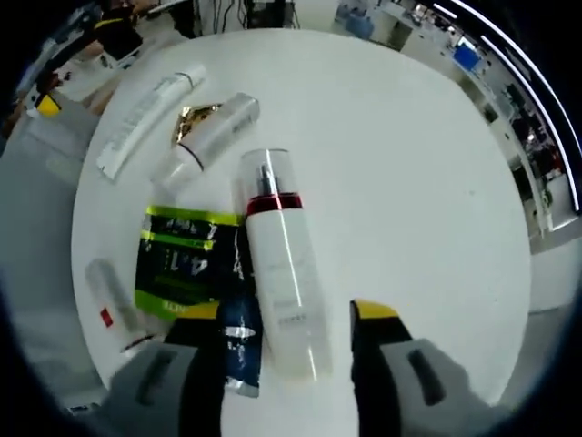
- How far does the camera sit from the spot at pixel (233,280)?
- About 0.133 m
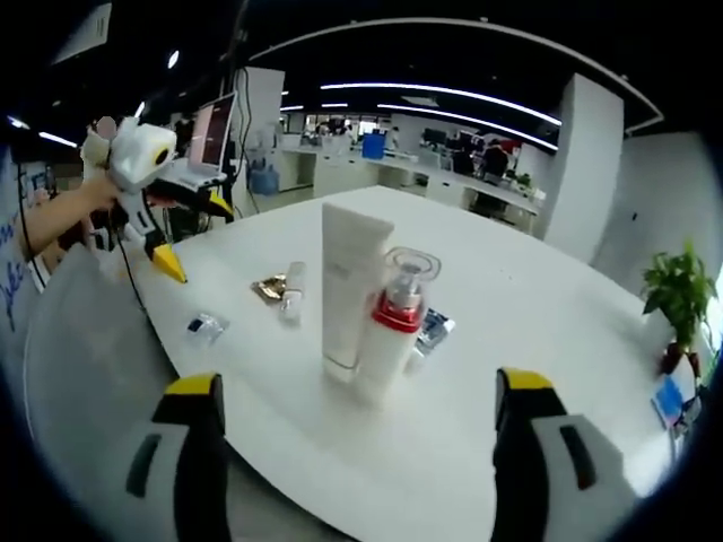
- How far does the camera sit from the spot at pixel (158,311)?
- About 0.276 m
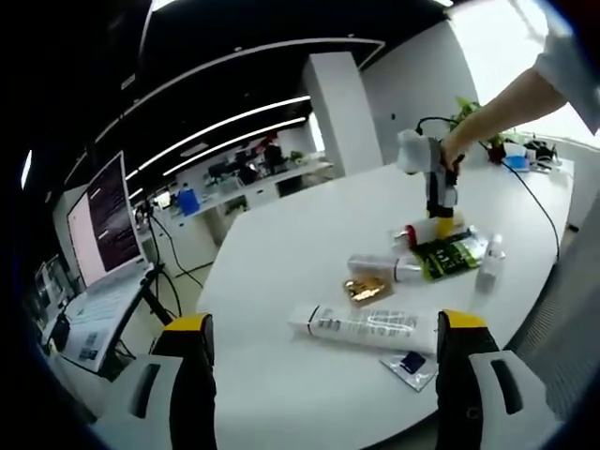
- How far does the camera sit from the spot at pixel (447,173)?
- About 0.278 m
